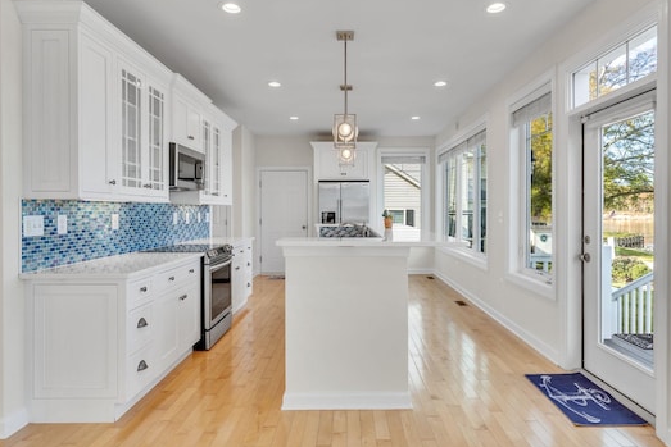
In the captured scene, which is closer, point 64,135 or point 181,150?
point 64,135

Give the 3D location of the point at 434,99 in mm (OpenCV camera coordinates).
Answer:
(1298, -1630, 5367)

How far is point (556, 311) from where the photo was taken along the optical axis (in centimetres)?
336

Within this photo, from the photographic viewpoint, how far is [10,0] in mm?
2459

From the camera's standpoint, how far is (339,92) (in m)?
5.06

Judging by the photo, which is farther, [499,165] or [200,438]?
[499,165]

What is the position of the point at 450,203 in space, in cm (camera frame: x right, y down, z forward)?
(204, -37, 724)

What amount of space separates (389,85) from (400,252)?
269 cm

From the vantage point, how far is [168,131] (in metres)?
3.85

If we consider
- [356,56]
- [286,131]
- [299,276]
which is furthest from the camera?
[286,131]

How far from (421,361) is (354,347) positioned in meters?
1.01

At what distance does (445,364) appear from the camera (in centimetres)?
343

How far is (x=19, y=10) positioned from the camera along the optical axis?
2.49m

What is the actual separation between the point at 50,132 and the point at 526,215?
4027mm

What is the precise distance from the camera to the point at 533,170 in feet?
13.2

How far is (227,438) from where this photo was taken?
242 cm

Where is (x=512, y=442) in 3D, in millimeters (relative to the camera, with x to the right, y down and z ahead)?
(975, 1202, 2274)

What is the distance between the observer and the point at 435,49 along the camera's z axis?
364cm

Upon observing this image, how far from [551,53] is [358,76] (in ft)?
6.11

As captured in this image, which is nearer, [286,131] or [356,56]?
[356,56]

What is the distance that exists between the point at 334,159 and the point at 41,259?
5.24 m

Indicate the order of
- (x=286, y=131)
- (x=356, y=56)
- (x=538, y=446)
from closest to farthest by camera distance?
(x=538, y=446), (x=356, y=56), (x=286, y=131)

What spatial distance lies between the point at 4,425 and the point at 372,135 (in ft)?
21.5
